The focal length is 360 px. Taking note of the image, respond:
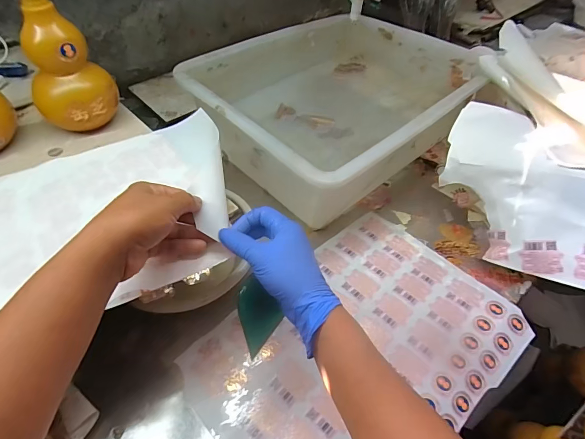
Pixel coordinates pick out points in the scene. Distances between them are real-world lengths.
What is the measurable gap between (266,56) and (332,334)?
56.6cm

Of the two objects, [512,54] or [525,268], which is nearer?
[525,268]

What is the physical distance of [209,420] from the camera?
15.39 inches

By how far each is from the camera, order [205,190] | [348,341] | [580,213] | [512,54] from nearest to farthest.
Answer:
[348,341] → [205,190] → [580,213] → [512,54]

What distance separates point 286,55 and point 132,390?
2.078ft

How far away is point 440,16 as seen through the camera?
0.935 meters

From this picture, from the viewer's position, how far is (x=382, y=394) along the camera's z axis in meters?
0.278

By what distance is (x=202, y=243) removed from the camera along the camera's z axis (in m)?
0.373

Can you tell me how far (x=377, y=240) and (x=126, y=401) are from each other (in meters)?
0.395

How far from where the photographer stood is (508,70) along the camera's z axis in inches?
22.63

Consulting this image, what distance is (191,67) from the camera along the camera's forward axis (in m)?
0.608

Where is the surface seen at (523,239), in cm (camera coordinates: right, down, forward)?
(30.7, 2.6, 47.7)

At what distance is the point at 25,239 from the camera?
38.7cm

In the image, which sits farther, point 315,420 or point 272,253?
point 315,420

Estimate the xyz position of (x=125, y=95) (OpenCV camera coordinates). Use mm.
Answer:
(-382, -285, 824)

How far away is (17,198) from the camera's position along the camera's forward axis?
42.0cm

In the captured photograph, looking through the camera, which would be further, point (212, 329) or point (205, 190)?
point (212, 329)

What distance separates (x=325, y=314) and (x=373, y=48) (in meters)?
0.674

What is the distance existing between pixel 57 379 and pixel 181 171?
0.290 meters

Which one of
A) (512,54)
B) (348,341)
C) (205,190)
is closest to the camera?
(348,341)

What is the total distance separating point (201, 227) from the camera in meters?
0.366

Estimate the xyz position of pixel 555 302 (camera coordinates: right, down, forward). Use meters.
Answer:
(0.898, 0.284, 1.224)

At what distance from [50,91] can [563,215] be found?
2.181 ft
